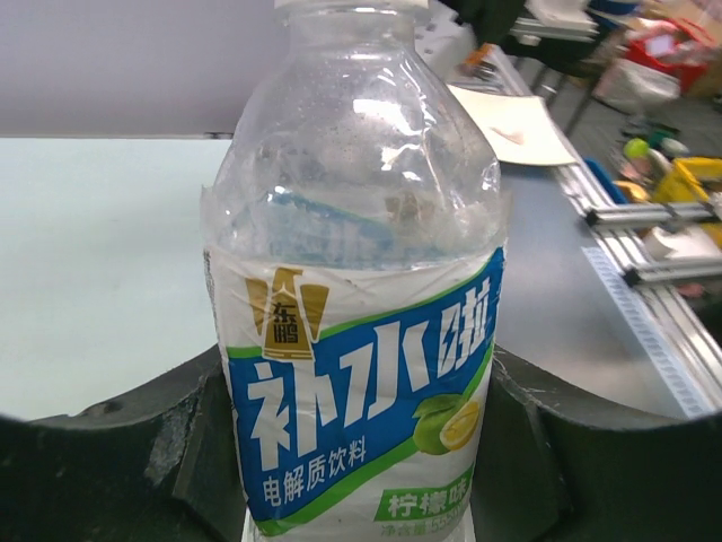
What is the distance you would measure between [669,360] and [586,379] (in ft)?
0.472

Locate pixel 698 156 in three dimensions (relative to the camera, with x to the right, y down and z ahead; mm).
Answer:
(1986, -701, 2594)

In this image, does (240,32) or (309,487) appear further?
(240,32)

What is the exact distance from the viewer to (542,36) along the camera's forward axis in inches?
47.41

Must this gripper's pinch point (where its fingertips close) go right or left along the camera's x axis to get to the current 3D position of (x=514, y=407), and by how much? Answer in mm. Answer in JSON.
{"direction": "right", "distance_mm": 31}

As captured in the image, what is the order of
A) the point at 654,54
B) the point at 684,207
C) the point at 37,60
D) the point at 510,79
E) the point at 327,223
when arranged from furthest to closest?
the point at 654,54
the point at 510,79
the point at 684,207
the point at 37,60
the point at 327,223

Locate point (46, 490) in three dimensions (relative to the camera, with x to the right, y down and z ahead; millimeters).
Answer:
(-37, 25, 51)

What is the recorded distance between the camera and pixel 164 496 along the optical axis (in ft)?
0.237

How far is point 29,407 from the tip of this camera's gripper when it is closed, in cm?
42.9

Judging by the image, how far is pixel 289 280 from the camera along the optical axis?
8.1 centimetres

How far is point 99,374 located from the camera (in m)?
0.447

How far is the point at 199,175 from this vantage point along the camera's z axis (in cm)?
63.8

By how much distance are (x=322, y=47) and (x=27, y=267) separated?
559 millimetres

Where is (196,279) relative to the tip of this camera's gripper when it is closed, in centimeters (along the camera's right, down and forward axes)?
(-20.3, -1.2, 38.6)

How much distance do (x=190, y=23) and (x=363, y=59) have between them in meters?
0.653

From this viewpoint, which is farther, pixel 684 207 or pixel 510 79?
pixel 510 79

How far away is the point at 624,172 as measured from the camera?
7.751 ft

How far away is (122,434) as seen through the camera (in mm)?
60

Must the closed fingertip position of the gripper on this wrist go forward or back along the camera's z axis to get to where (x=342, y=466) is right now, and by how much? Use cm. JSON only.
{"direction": "back", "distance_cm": 5.7}

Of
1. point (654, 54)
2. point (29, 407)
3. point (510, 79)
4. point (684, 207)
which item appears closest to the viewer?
point (29, 407)

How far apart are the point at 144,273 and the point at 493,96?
74.5 cm

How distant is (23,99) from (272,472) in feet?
2.558

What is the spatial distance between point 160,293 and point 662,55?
11.418ft

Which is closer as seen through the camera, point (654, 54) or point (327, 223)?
point (327, 223)

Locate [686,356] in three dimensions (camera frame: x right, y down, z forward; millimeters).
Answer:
(451, 115, 612)

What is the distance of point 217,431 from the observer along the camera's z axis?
9.7 cm

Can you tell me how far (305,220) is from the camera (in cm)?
8.1
